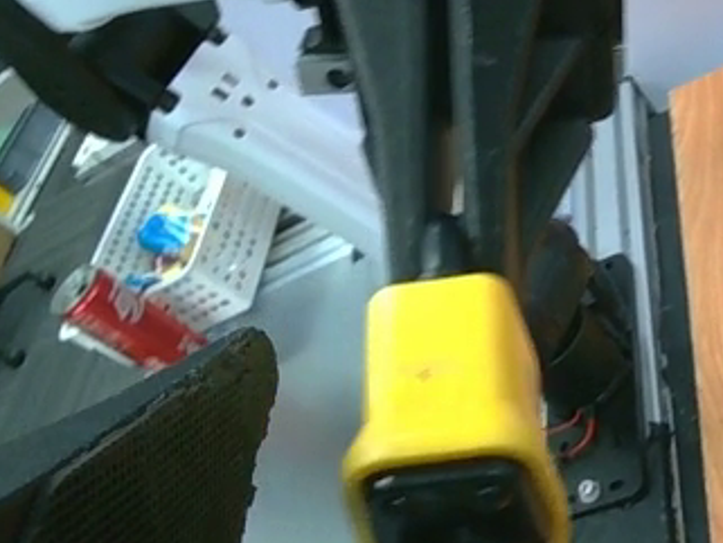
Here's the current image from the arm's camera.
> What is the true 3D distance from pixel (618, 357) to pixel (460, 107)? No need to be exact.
About 482 mm, straight-line.
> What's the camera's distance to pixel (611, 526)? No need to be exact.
About 575 mm.
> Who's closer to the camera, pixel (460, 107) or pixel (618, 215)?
The nearer one is pixel (460, 107).
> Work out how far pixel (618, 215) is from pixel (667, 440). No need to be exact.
Best guess: 213 mm.
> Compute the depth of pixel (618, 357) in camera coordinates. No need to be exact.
It's 624 mm away.
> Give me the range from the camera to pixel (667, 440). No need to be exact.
It's roughly 588 mm from the lens.
